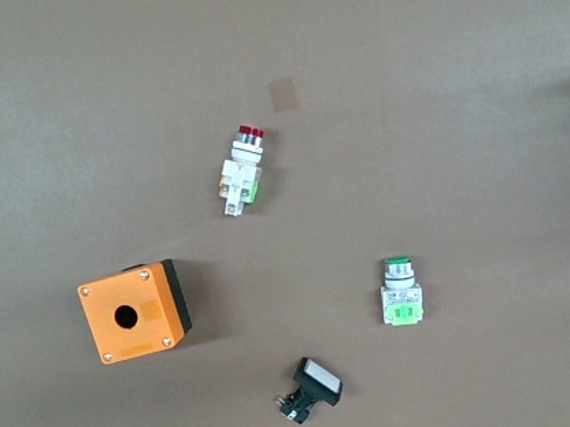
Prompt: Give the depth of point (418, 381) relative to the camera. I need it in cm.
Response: 52.4 cm

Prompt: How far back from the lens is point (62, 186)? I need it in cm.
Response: 54.4 cm

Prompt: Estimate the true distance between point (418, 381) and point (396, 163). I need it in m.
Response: 0.222 m

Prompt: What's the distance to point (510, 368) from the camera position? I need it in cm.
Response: 51.4 cm

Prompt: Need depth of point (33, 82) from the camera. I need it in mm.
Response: 540 mm

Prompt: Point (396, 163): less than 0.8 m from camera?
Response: yes

